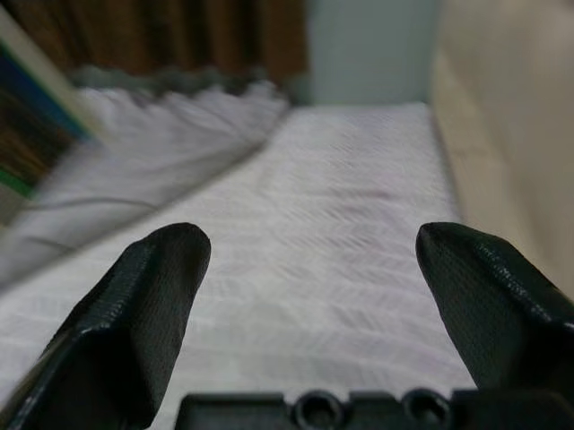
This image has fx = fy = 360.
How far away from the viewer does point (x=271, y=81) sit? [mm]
958 mm
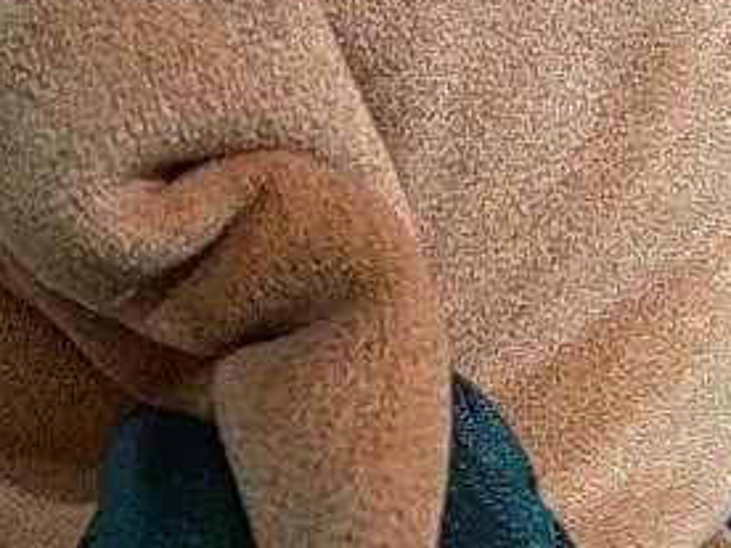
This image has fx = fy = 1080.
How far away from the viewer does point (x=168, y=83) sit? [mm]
68 mm
